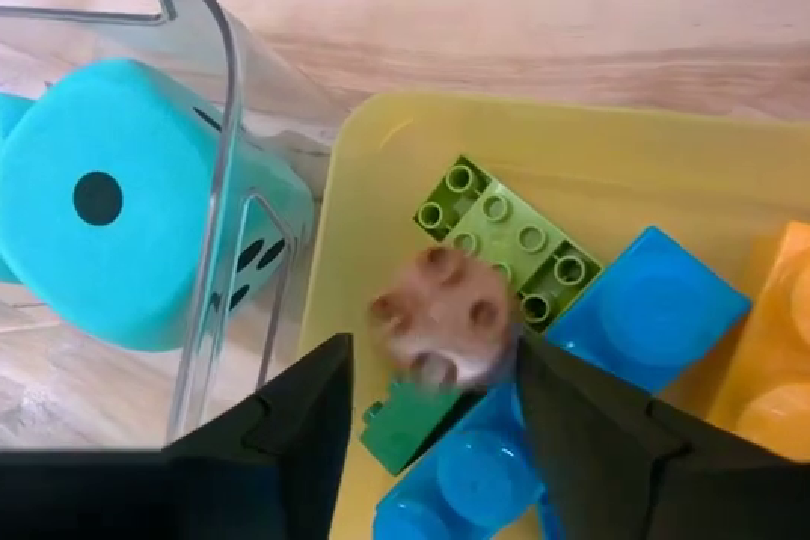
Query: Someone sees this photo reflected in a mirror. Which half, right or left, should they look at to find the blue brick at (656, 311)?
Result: left
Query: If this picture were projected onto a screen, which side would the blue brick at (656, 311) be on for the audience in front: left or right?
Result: right
